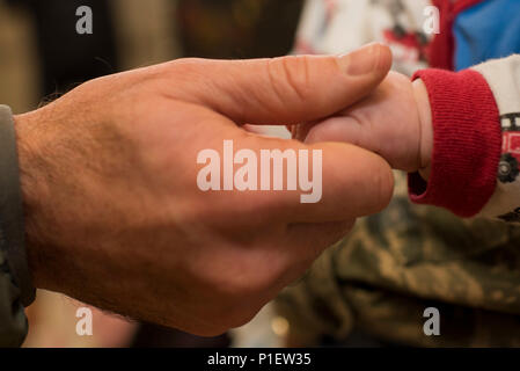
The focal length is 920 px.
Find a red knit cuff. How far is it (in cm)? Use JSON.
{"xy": [460, 143], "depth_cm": 39.7}
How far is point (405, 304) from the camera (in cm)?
46.1
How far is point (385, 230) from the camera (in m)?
0.473
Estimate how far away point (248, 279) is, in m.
0.377
